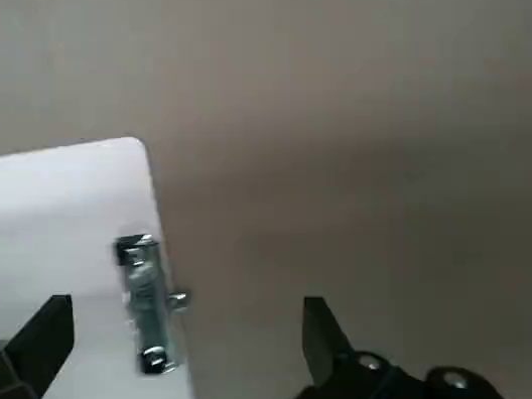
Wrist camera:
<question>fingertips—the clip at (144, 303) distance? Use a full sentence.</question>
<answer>The straight-line distance between the gripper tips and the clip at (144, 303) is 11.2 centimeters.</answer>
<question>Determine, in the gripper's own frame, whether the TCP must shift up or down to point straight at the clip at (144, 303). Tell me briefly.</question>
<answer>You'd move down.</answer>
